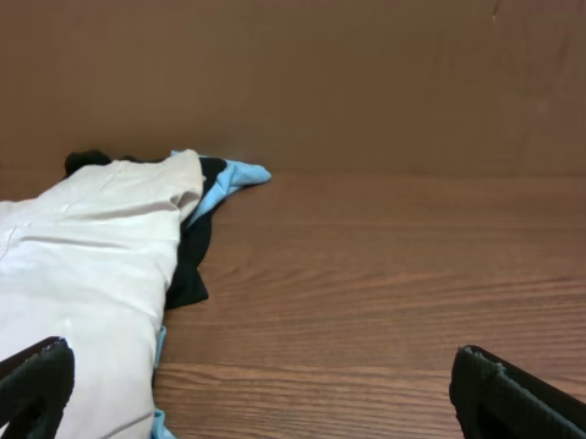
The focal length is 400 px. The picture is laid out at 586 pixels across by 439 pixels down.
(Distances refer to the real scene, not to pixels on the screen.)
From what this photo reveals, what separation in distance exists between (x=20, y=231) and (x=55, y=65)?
30.3 cm

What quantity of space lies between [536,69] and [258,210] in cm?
41.6

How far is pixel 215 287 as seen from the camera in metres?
0.38

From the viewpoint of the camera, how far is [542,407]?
69 millimetres

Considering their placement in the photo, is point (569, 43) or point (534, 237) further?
point (569, 43)

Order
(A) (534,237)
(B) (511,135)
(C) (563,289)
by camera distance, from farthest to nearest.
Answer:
(B) (511,135)
(A) (534,237)
(C) (563,289)

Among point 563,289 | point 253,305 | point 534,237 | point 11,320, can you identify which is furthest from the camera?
point 534,237

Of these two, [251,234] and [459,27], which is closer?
[251,234]

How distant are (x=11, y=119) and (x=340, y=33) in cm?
50.3

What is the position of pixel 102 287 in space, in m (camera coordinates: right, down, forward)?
(-0.146, 0.052, 0.293)

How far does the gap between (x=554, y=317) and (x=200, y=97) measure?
1.608ft

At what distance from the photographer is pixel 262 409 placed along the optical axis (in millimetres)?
270

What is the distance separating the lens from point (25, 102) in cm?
56.2

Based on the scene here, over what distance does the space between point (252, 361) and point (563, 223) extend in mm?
429

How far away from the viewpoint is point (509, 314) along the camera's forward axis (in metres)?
0.36

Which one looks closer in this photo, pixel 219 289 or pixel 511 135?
pixel 219 289

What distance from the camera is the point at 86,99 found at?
1.838ft

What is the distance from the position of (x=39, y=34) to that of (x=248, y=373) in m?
0.52

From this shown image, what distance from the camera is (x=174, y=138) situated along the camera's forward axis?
59.7cm

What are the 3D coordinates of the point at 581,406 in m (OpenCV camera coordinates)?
(0.047, 0.031, 0.068)

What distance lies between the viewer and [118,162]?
0.54 metres

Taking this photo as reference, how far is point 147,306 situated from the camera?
286mm

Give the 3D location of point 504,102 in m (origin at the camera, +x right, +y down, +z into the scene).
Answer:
(0.294, -0.164, 0.573)
